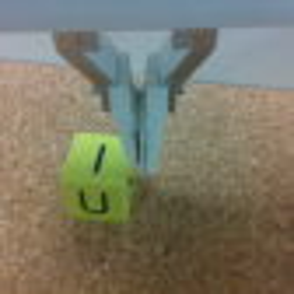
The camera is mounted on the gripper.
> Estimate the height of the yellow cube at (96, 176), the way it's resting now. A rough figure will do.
approx. 4 centimetres
